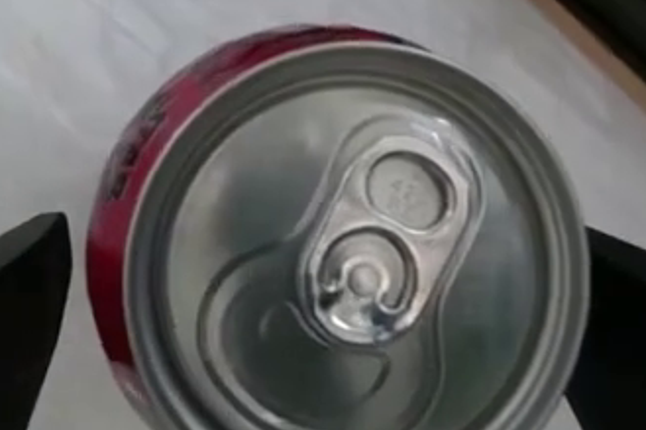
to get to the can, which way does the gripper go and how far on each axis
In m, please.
0.001 m right, 0.019 m up, 0.030 m back
